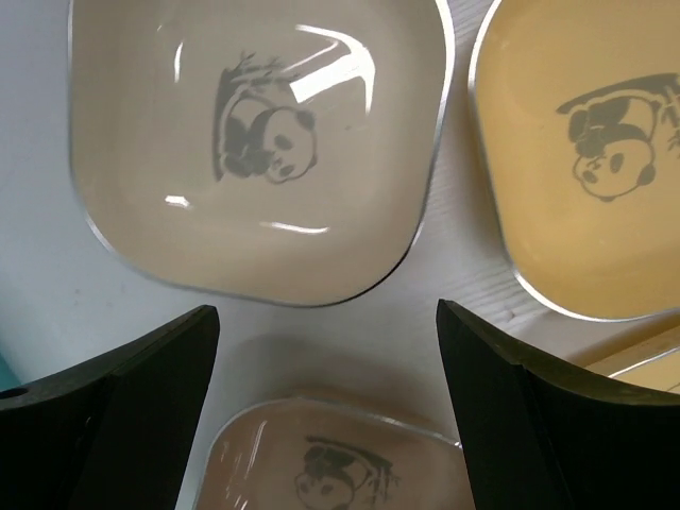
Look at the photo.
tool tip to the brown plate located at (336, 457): 0.12 m
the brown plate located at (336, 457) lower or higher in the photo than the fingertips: lower
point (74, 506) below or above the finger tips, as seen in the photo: below
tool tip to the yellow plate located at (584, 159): 0.13 m
